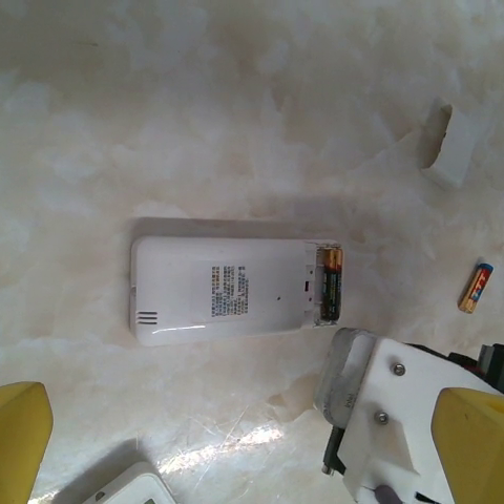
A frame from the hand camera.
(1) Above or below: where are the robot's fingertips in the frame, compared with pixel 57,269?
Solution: below
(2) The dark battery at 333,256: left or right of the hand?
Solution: right
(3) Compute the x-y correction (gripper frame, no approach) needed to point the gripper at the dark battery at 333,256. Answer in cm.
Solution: right: 5.5 centimetres; down: 3.7 centimetres
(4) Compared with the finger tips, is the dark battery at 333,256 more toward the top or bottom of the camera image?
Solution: top
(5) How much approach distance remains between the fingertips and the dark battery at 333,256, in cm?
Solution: 15.3 centimetres
